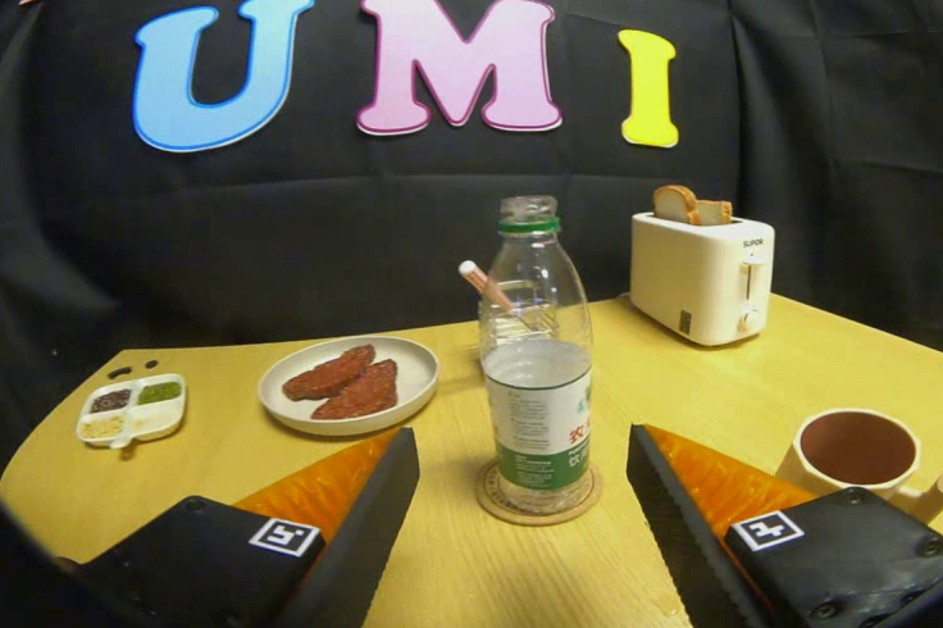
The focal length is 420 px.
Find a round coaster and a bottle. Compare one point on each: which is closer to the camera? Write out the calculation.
Round coaster: pixel (492, 501), depth ≈ 22.9 cm
Bottle: pixel (532, 309), depth ≈ 19.4 cm
Comparison: 19.4 < 22.9
Answer: bottle
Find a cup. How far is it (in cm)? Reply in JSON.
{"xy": [856, 450], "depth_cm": 16.5}
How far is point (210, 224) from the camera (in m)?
0.462
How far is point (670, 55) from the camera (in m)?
0.782
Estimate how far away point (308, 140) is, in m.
0.505
